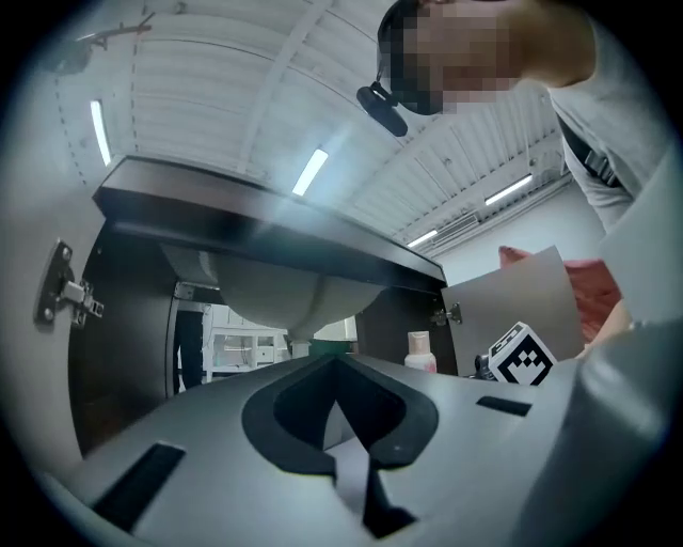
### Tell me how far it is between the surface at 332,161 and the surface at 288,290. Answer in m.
Approximately 2.478 meters

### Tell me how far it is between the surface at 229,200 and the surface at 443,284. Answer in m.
Approximately 0.585 meters

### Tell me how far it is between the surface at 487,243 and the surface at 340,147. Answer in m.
Approximately 4.184 meters

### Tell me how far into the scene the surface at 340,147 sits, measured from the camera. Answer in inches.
Approximately 75.3 inches

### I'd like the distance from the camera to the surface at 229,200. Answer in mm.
Approximately 163 millimeters

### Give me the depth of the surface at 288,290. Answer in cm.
Approximately 28.6 centimeters

